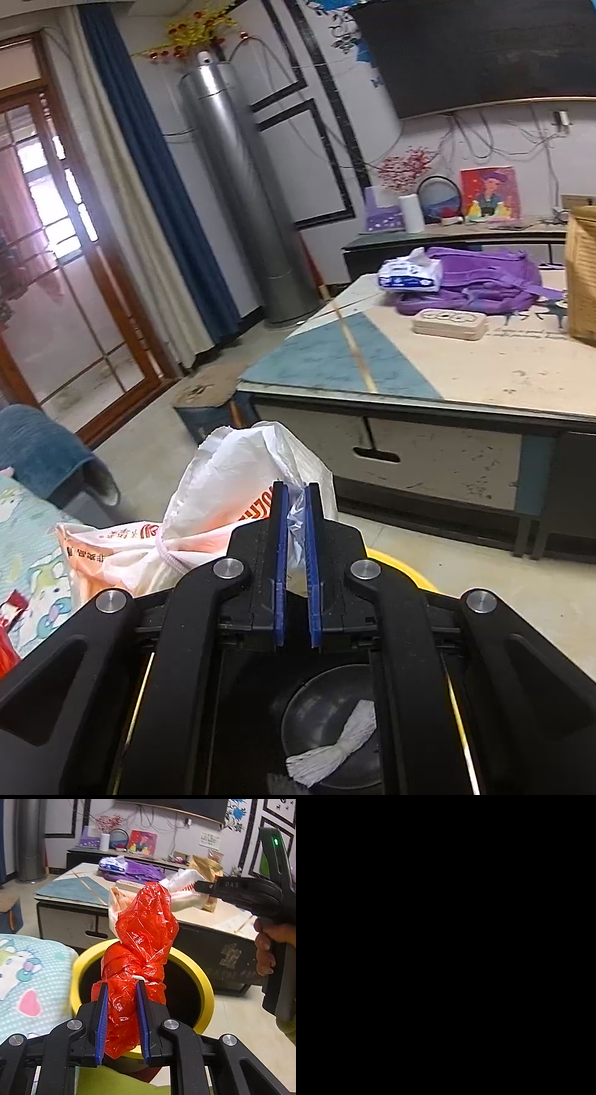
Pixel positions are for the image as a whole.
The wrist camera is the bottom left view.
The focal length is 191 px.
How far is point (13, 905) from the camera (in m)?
1.124
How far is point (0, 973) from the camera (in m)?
0.231
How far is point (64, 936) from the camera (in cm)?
90.9
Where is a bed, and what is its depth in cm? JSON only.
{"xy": [22, 970], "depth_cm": 23.7}
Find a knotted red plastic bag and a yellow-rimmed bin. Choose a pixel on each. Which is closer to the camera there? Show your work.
Knotted red plastic bag: at (141, 960), depth: about 13.8 cm
Yellow-rimmed bin: at (205, 985), depth: about 34.3 cm
Depths: 13.8 < 34.3
Closer to the camera: knotted red plastic bag
